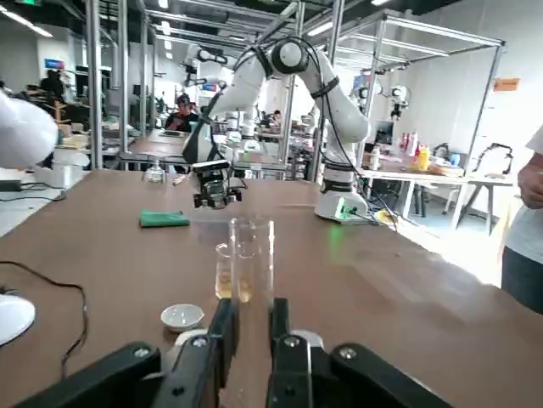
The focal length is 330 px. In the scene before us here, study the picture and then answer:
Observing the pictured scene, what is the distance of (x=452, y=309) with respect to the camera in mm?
697

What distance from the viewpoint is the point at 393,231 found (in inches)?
46.47

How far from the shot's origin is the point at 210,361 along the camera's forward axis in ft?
0.336

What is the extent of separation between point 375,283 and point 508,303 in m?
0.306

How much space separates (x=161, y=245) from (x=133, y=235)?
10.7cm

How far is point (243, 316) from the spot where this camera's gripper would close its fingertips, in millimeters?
15

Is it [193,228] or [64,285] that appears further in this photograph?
[193,228]

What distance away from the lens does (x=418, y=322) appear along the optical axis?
0.637 meters

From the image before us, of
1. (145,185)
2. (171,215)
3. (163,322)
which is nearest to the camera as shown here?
(163,322)

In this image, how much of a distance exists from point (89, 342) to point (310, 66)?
96.3 centimetres

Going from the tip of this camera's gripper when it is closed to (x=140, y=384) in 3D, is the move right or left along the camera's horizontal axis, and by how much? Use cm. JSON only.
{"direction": "left", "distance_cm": 3.1}

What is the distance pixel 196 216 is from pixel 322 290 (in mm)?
558

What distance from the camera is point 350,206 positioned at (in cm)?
123.4

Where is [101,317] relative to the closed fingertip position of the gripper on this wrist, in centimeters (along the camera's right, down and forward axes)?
(-27.8, 13.1, 39.0)

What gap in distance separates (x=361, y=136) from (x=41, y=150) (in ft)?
3.038

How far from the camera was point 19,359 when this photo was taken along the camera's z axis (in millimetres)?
444

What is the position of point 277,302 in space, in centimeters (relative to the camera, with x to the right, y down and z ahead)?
(0.2, 4.1, 14.3)

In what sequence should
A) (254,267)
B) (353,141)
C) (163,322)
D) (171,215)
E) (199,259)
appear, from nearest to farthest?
(254,267), (163,322), (199,259), (171,215), (353,141)

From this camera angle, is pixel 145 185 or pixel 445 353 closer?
pixel 445 353

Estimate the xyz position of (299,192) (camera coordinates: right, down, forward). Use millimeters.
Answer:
(134, -80, 1638)

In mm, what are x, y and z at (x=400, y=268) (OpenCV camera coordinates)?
(340, 159, 879)

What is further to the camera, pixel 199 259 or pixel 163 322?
pixel 199 259

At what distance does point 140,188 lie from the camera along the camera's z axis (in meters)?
1.378

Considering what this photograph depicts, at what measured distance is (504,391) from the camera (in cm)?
48.4

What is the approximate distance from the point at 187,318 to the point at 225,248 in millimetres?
162

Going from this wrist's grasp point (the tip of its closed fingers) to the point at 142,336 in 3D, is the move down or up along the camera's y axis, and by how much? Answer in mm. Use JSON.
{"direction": "down", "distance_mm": 149}

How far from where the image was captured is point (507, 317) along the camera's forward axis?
0.690 m
